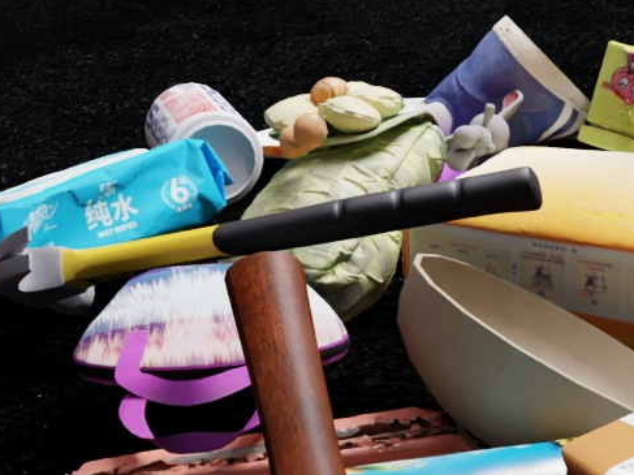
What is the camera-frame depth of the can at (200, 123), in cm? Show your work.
Edges: (153, 100), (260, 175)
Actual span across the line of sight ≈ 10.8 cm
Span in pixels = √((260 − 153)² + (175 − 100)²) = 131 px
Focal length ≈ 1190 px
Distance from the camera = focal length × actual span ÷ span in pixels = 1190 × 10.8 ÷ 131 = 98.1 cm
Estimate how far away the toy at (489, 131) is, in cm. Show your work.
Edges: (521, 92), (448, 168)
Actual span across the line of sight ≈ 7.2 cm
Span in pixels = √((521 − 448)² + (168 − 92)²) = 105 px
Distance from the camera = focal length × actual span ÷ span in pixels = 1190 × 7.2 ÷ 105 = 81.6 cm
